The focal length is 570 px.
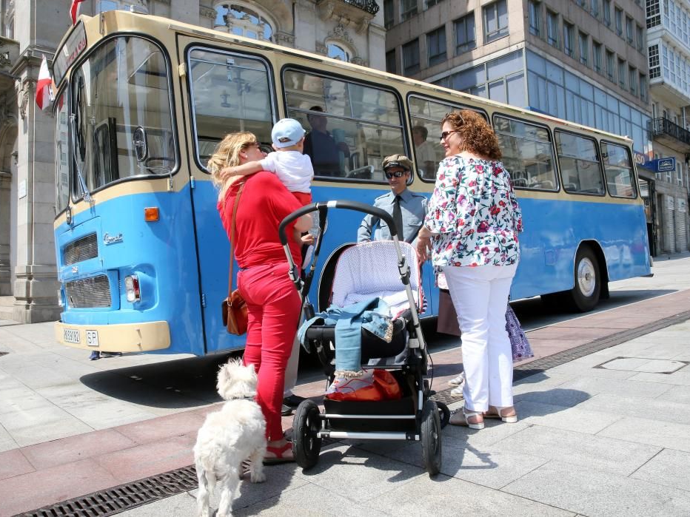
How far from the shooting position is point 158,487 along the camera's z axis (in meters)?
3.05

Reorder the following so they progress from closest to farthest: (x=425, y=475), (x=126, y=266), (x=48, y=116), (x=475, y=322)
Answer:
(x=425, y=475), (x=475, y=322), (x=126, y=266), (x=48, y=116)

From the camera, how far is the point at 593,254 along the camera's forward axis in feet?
32.6

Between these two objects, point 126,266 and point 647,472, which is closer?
point 647,472

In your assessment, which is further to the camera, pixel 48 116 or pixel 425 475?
pixel 48 116

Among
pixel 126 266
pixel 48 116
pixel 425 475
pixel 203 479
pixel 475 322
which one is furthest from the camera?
pixel 48 116

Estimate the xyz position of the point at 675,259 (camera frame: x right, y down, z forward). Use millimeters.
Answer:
(17857, 81, 31307)

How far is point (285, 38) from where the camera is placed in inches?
706

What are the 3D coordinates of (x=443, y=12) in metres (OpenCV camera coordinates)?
(4.99, -12.46, 29.09)

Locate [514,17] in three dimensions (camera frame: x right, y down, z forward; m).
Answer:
(7.57, -10.81, 25.84)

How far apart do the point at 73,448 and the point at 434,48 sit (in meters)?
29.3

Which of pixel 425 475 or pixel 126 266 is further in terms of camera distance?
pixel 126 266

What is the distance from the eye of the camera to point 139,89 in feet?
16.1

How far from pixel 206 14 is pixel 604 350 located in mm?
14486

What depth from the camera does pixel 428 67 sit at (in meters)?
29.8

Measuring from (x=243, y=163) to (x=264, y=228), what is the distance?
0.46 m

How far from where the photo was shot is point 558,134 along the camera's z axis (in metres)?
9.36

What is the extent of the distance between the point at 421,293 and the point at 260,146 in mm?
2715

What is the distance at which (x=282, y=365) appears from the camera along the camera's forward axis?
318cm

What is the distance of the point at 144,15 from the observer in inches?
195

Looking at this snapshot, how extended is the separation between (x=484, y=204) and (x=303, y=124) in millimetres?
2659

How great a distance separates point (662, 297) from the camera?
433 inches

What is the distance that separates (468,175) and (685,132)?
45.9 metres
